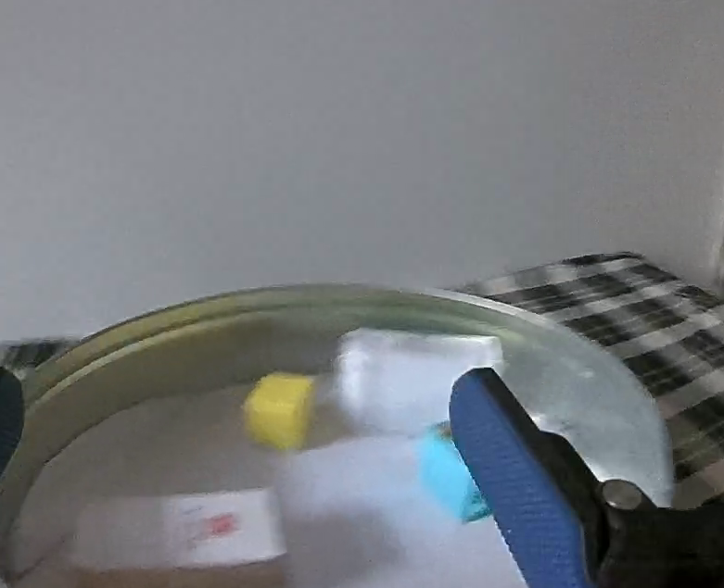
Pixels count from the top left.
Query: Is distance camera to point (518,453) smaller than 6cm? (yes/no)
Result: no
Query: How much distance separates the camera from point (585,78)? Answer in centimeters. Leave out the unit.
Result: 46.4
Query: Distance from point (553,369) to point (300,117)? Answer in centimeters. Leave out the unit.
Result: 24.9
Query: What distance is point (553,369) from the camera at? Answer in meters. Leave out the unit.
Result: 0.282
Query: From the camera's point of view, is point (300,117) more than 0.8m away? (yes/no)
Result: no
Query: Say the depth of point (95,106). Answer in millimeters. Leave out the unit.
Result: 345
